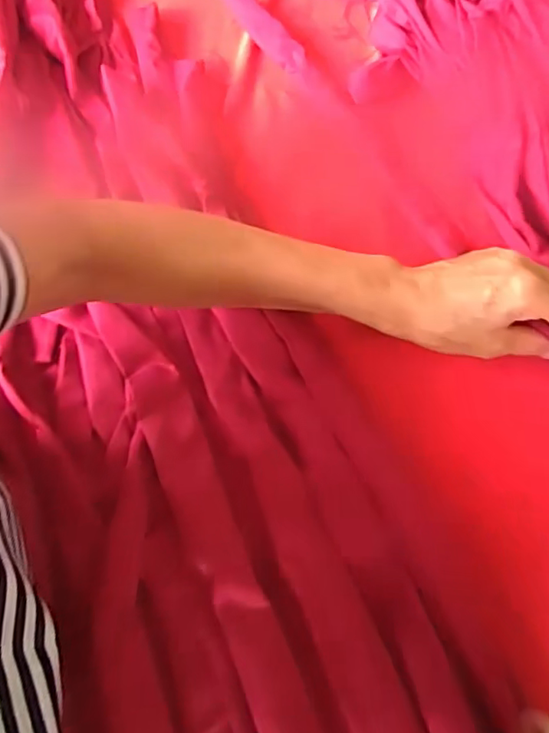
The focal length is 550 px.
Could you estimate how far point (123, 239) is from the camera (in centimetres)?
32.5

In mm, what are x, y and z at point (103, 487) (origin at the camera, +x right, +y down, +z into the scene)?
(-106, 67, 387)

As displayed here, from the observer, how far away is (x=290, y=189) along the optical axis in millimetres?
448

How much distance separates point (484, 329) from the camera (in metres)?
0.339

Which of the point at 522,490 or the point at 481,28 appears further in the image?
the point at 481,28

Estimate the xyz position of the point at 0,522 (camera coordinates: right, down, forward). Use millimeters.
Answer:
(-135, 70, 312)

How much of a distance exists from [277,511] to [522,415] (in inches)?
6.98

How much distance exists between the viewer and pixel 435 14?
42.3 centimetres

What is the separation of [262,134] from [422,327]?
0.242 metres

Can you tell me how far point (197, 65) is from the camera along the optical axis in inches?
17.69

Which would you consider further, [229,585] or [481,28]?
[481,28]

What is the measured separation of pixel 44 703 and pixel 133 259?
0.714 ft

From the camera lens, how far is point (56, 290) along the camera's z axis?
324mm

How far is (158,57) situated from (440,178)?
281 mm

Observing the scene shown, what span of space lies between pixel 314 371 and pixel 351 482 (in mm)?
73

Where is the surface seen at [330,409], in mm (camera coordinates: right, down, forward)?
(39, 21, 377)

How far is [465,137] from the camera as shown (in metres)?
0.412

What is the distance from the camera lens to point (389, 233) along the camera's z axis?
413 millimetres

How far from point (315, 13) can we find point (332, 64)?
0.240 feet

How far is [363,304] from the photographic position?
0.348 m
